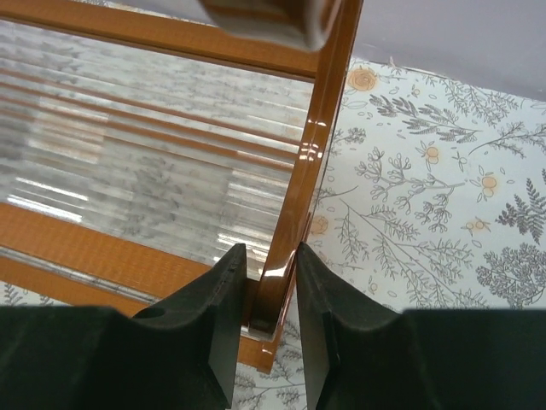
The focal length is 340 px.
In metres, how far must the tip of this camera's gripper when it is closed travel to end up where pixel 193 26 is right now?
0.127

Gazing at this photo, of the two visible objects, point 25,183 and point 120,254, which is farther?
point 25,183

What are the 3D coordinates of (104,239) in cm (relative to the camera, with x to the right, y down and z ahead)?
(-7.8, 1.4, 15.4)

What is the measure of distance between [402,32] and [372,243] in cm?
21.5

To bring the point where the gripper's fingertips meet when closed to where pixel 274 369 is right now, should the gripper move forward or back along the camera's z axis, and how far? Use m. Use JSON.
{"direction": "forward", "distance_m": 0.132}

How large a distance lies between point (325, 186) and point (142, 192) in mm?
180

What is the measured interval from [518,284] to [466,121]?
0.522 ft

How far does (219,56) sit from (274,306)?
13.2 centimetres

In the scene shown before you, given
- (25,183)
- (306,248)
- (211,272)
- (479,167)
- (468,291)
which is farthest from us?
(25,183)

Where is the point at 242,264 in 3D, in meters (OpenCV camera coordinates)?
(-0.011, 0.021, 0.125)

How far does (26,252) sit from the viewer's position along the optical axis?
0.155 meters

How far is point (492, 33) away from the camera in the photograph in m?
0.287

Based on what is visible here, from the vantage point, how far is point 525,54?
28.9cm

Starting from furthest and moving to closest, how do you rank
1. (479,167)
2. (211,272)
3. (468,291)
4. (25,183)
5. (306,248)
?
1. (25,183)
2. (479,167)
3. (468,291)
4. (306,248)
5. (211,272)

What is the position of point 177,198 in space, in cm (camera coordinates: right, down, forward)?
(-9.3, -1.0, 32.6)

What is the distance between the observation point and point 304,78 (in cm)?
17.1

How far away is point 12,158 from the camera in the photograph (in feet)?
1.128

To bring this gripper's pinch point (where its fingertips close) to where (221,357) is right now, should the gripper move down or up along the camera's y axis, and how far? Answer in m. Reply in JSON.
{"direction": "down", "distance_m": 0.017}

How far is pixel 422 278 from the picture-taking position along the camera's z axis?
29.3cm

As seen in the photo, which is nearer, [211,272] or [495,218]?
[211,272]

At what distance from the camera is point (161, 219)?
322mm

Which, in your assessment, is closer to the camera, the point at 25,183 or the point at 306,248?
the point at 306,248

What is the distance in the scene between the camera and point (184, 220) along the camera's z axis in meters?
0.320

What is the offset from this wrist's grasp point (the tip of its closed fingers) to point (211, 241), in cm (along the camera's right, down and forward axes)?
(-5.7, 1.1, 16.5)

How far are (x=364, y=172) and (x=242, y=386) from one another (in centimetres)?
22.0

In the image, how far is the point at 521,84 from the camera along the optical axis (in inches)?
12.56

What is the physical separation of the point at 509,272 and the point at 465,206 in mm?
67
